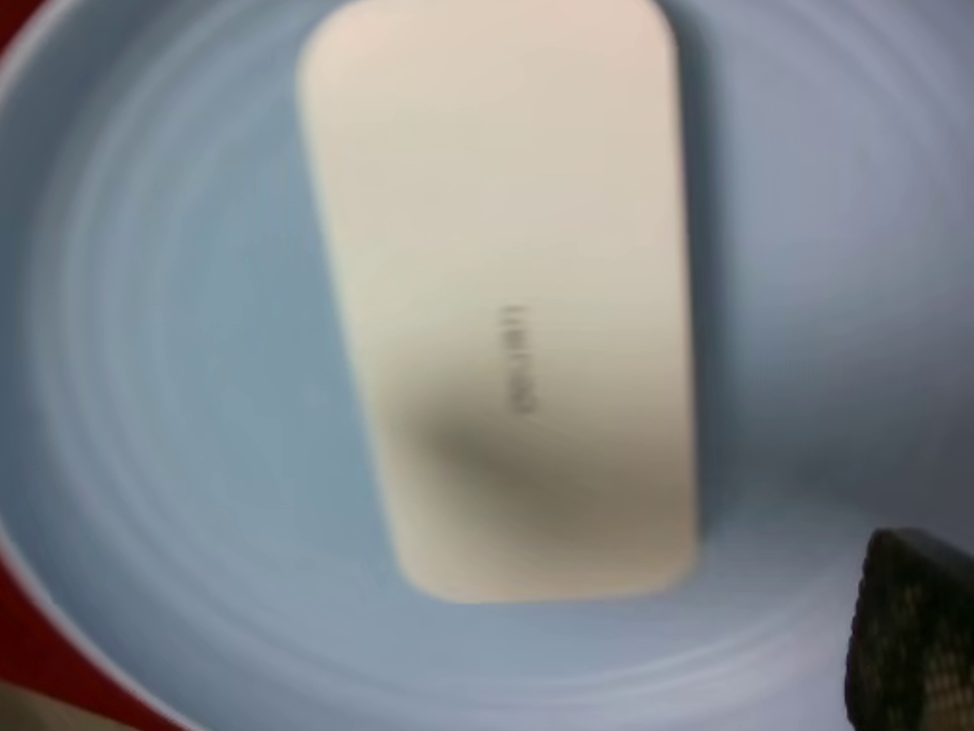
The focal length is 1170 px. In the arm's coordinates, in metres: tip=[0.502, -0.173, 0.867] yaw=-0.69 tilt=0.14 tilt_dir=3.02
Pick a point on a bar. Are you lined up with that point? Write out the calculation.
Bar: pixel (510, 280)
Spot straight below the gripper: (422, 251)
Gap right in the image: about 0.016 m
Gap up in the image: about -0.005 m
Image right, in the arm's axes = (cos(yaw), sin(yaw)) = (cos(-0.69), sin(-0.69)) = (0.771, -0.637)
Image up, in the arm's axes = (-sin(yaw), cos(yaw)) = (0.637, 0.771)
Move = gap right * image right + gap up * image up = 0.016 * (0.771, -0.637) + (-0.005) * (0.637, 0.771) = (0.009, -0.014) m
New position = tip + move = (0.502, -0.173) + (0.009, -0.014) = (0.511, -0.187) m
Length of the move = sqrt(0.009^2 + (-0.014)^2) = 0.017 m
Lined up (within 0.02 m)? 0.017 < 0.02, so yes
